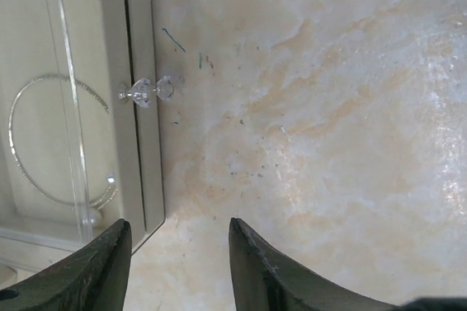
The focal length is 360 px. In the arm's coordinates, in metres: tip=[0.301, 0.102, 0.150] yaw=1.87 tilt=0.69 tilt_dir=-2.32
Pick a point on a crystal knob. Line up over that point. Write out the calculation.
Crystal knob: at (141, 91)
Where the gripper would land: (251, 156)
Gap right in the picture ≈ -0.060 m
Gap up in the picture ≈ 0.049 m
Picture right, in the arm's axes = (cos(yaw), sin(yaw)) = (cos(1.87), sin(1.87)) = (-0.295, 0.956)
Picture up, in the arm's axes = (-sin(yaw), cos(yaw)) = (-0.956, -0.295)
Move = gap right * picture right + gap up * picture up = -0.060 * (-0.295, 0.956) + 0.049 * (-0.956, -0.295) = (-0.029, -0.072) m
New position = tip + move = (0.301, 0.102) + (-0.029, -0.072) = (0.272, 0.030) m
Length of the move = sqrt((-0.029)^2 + (-0.072)^2) = 0.078 m
Lined up already (within 0.02 m)? 0.078 >= 0.02, so no
